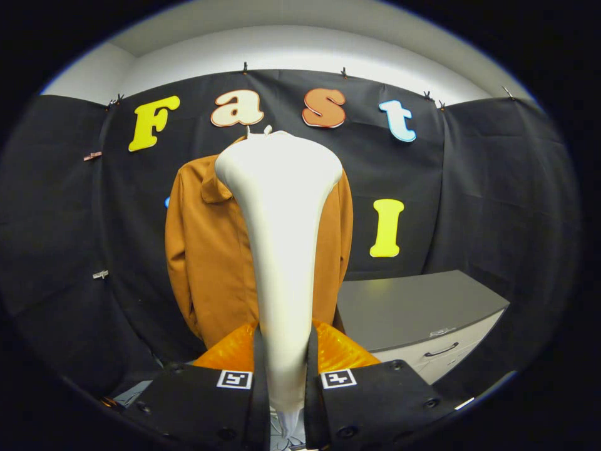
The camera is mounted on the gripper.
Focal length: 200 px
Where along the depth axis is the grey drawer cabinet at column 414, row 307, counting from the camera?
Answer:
I'd say 0.42 metres.
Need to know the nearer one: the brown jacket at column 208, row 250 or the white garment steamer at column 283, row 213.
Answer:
The white garment steamer, I think.
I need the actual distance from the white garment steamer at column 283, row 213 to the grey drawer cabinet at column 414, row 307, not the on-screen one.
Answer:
Around 0.49 metres.
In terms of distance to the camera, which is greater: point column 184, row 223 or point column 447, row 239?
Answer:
It's point column 447, row 239.
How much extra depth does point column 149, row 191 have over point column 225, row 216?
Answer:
The gap is 0.32 metres.
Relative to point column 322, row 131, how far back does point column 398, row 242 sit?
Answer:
Approximately 0.16 metres.
